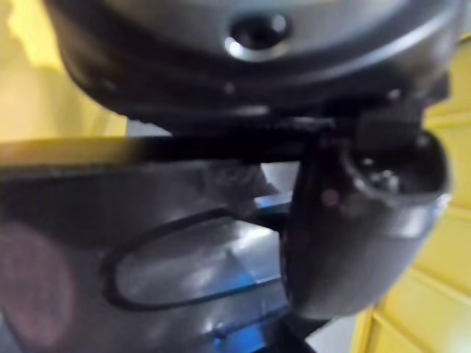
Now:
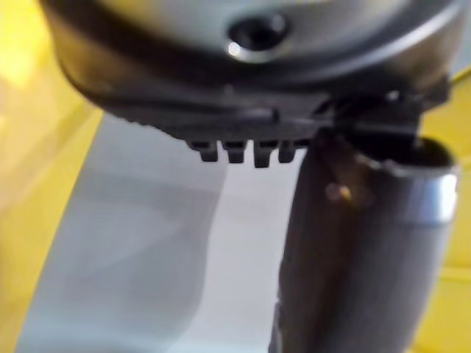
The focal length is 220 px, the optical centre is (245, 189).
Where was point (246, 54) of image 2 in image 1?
moved
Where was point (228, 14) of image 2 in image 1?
moved
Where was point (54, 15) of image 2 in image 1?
on the gripper
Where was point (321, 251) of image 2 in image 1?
on the gripper
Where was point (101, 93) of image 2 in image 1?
on the gripper
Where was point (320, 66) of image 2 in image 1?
on the gripper
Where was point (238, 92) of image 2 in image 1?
on the gripper
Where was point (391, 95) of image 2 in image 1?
on the gripper
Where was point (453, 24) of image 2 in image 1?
on the gripper
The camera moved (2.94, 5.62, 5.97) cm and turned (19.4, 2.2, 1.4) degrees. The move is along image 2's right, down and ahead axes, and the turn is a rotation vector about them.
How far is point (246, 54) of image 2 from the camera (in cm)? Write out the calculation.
Match in image 1: it moved, so can't triangulate
Depth ≈ 4.5 cm
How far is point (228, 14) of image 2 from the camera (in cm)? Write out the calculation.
Match in image 1: it moved, so can't triangulate
Depth ≈ 4.1 cm
